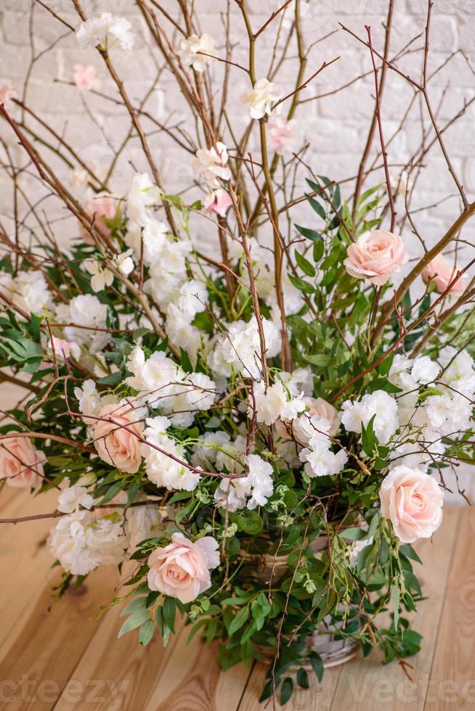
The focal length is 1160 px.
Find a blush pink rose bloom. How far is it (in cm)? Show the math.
Position in the image: (411, 503)
Opposite edges: (399, 466), (423, 537)
Size in pixels = √((423 - 399)² + (537 - 466)²) = 75 px
Actual size ≈ 8.6 cm
Depth = focal length · actual size / size in pixels = 1160 · 8.6 / 75 = 133.0 cm
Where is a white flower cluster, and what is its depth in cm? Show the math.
Position in the image: (165, 266)
Opposite edges: (133, 178), (195, 359)
Size in pixels = √((195 - 133)² + (359 - 178)²) = 191 px
Actual size ≈ 24.5 cm
Depth = focal length · actual size / size in pixels = 1160 · 24.5 / 191 = 148.8 cm
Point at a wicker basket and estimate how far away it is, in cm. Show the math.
Position in the image: (327, 626)
Opposite edges: (267, 553), (340, 662)
Size in pixels = √((340 - 267)² + (662 - 553)²) = 131 px
Actual size ≈ 18.8 cm
Depth = focal length · actual size / size in pixels = 1160 · 18.8 / 131 = 166.5 cm
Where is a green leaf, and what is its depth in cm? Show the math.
Position in the image: (369, 437)
Opposite edges: (368, 455), (375, 413)
Size in pixels = √((375 - 368)² + (455 - 413)²) = 43 px
Actual size ≈ 5.0 cm
Depth = focal length · actual size / size in pixels = 1160 · 5.0 / 43 = 134.9 cm
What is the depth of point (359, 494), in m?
1.409
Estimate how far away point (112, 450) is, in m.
1.378
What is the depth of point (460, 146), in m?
2.040
